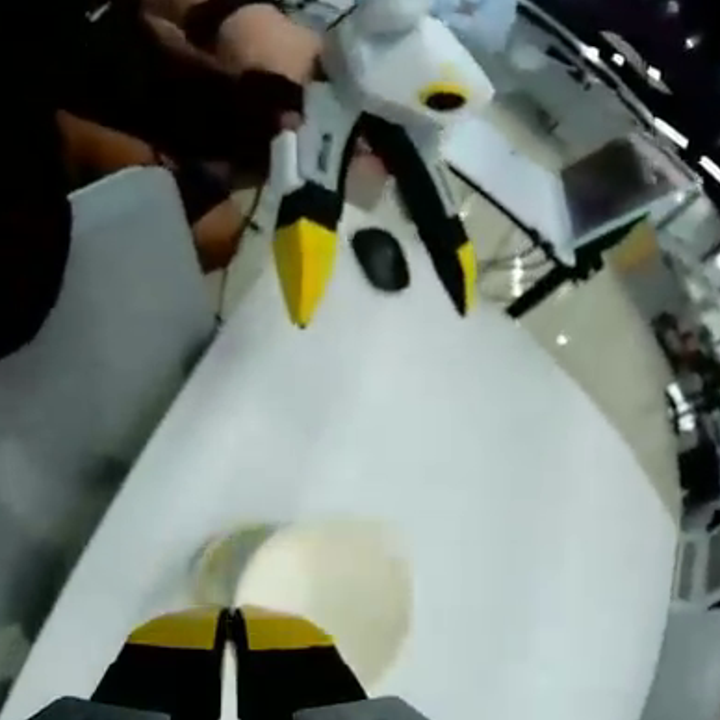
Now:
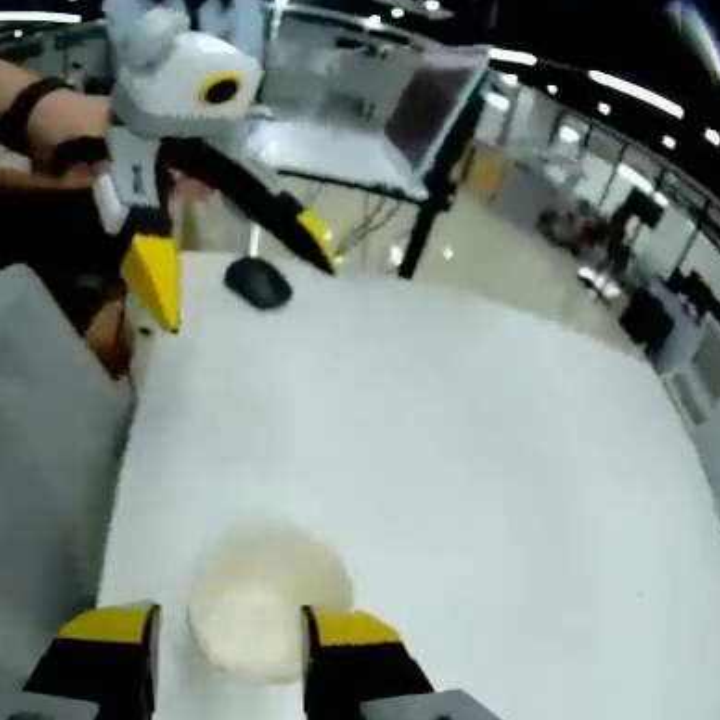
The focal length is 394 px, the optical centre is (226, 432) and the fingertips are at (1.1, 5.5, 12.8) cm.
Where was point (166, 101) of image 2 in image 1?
[384, 83]
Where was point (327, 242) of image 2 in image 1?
[472, 282]
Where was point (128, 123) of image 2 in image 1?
[333, 82]
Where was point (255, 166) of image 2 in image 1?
[439, 175]
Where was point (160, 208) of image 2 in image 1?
[336, 192]
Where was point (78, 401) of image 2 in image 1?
[167, 313]
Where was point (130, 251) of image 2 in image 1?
[291, 232]
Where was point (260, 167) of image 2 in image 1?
[442, 177]
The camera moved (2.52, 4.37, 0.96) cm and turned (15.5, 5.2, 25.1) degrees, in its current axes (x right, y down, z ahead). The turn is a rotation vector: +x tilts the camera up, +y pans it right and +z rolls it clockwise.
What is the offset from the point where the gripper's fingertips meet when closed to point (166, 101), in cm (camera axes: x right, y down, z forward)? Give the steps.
Same point in image 1: (384, 83)
Lens distortion: large, but it has little effect on this depth
Corrected for the turn = (384, 83) rotated by (-15.5, -5.2, -25.1) degrees = (211, 222)
Shift in y = 222 - 101 = 121 px
Pixels from centre = 222 - 432 = -210 px
Depth = (focal length · move down - pixels from centre · move ahead) / shift = (394 · 4.37 - (-210) · 0.96) / 121 = (1721.78 - (-201.6)) / 121 = 1923.38 / 121 = 15.9 cm
Right of the camera ≈ -3.3 cm
Down from the camera ≈ -18.4 cm
Offset = (right, down, depth) - fingertips = (-3.3, -18.4, 15.9) - (1.1, 5.5, 12.8) = (-4.4, -23.9, 3.1) cm
Between the fingers? no
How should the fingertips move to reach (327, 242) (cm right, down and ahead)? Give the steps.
Same point in image 1: (472, 282)
Lens distortion: too large to triangulate
Depth ≈ 24.2 cm
Right of the camera ≈ 7.0 cm
Down from the camera ≈ -13.1 cm
Offset = (right, down, depth) - fingertips = (7.0, -13.1, 24.2) - (1.1, 5.5, 12.8) = (5.9, -18.6, 11.4) cm
Between the fingers? no
